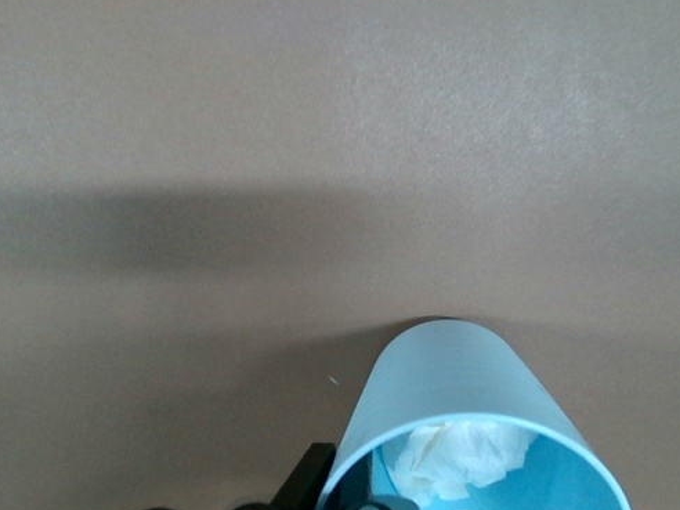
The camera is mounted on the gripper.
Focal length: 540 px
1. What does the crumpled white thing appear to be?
It looks like a crumpled tissue or piece of thin paper.
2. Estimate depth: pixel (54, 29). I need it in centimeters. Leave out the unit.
18.2
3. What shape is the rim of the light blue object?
The rim is round.
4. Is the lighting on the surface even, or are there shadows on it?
The lighting is uneven, with soft dark shadows across the surface.
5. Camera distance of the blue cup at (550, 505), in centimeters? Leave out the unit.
15.9
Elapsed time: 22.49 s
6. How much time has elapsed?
The elapsed time is 22.49 s.
